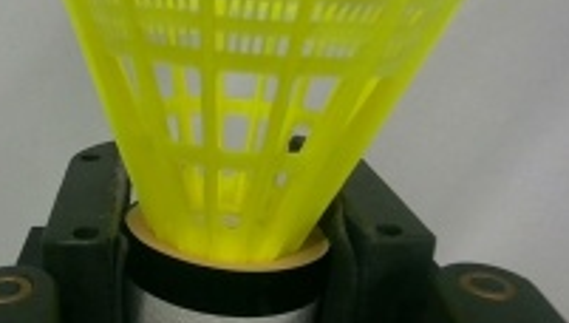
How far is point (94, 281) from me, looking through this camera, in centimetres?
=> It's 7.7cm away.
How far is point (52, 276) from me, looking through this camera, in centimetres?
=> It's 7.6cm away.
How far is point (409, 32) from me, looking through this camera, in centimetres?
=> It's 6.8cm away.
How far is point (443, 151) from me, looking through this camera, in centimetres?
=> It's 17.1cm away.
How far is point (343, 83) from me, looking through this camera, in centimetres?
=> It's 7.0cm away.
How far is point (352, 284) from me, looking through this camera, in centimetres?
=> It's 8.4cm away.
